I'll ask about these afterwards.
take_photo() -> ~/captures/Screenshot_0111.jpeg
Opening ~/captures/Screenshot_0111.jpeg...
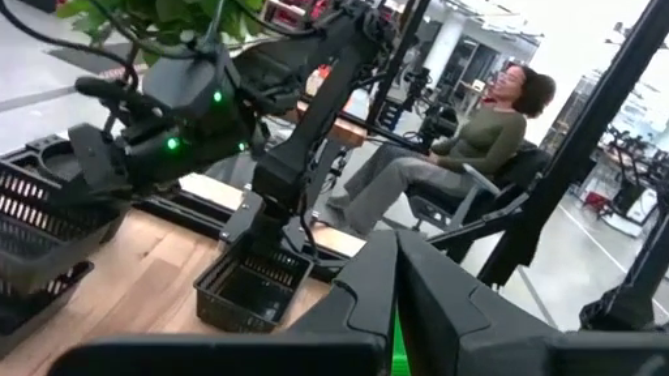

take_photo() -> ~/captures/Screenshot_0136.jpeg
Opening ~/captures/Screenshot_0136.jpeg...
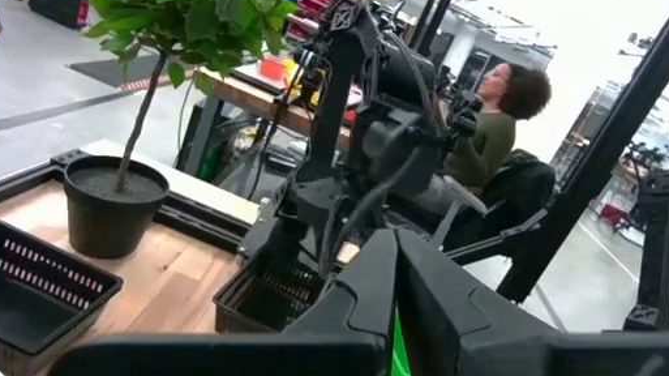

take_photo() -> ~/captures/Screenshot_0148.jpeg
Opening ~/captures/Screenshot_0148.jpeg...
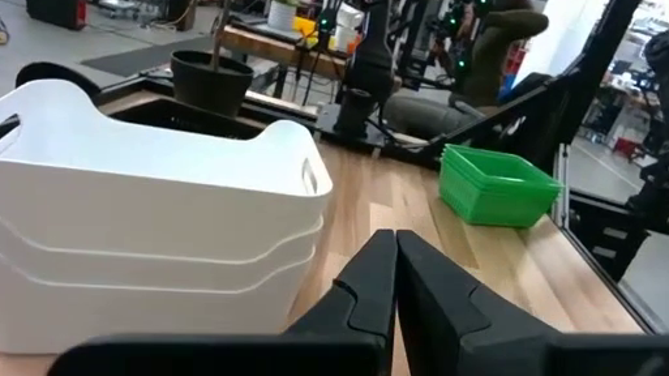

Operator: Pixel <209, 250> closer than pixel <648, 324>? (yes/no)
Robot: Yes
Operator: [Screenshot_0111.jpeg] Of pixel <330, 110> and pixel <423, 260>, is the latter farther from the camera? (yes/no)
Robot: No
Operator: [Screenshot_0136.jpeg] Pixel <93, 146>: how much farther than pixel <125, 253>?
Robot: 20.2 cm
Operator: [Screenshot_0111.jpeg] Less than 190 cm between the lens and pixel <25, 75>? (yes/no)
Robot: No
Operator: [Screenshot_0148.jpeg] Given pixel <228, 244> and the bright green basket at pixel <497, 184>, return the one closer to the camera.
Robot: Pixel <228, 244>
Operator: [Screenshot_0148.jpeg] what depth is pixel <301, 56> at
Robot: 174.2 cm
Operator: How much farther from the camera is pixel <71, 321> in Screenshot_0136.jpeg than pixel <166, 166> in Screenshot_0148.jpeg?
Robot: 7.0 cm
